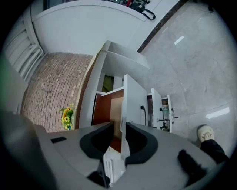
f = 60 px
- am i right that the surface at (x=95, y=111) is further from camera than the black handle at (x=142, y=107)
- Yes.
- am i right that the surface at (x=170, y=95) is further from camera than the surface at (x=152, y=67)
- No.
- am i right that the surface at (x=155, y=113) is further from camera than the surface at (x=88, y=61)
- No.
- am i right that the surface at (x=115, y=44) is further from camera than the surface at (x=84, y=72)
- No.
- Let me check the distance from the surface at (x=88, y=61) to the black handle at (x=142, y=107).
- 54.0 inches.
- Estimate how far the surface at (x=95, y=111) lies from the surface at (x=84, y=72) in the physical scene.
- 38.2 inches.
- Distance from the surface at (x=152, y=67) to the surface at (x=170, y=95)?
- 18.7 inches.
